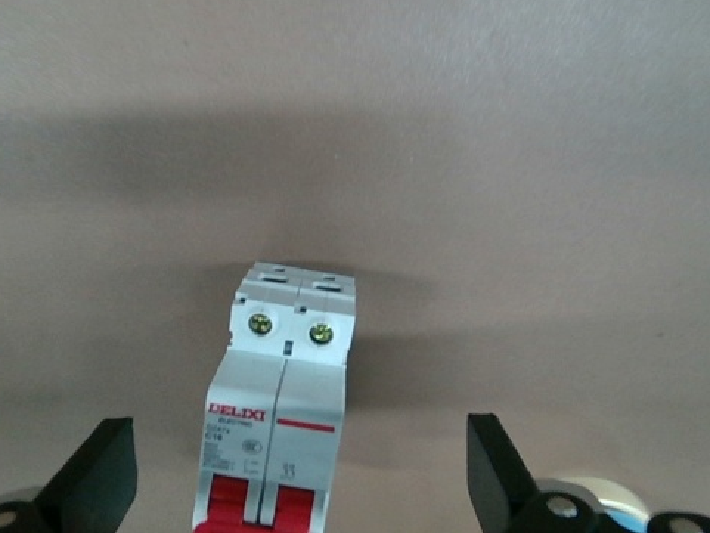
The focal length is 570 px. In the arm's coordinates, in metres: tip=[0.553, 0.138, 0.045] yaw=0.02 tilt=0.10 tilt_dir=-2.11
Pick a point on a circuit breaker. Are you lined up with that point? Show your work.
Circuit breaker: at (273, 415)
Spot straight below the gripper: (300, 427)
Gap right in the image ~ -0.006 m
Gap up in the image ~ 0.012 m
Image right, in the arm's axes = (cos(yaw), sin(yaw)) = (cos(0.02), sin(0.02)) = (1.000, 0.020)
Image up, in the arm's axes = (-sin(yaw), cos(yaw)) = (-0.020, 1.000)
Move = gap right * image right + gap up * image up = -0.006 * (1.000, 0.020) + 0.012 * (-0.020, 1.000) = (-0.006, 0.012) m
Target = tip + move = (0.553, 0.138) + (-0.006, 0.012) = (0.547, 0.150) m
Distance to move = sqrt((-0.006)**2 + 0.012**2) = 0.013 m
Lined up (within 0.02 m)? 0.013 < 0.02, so yes
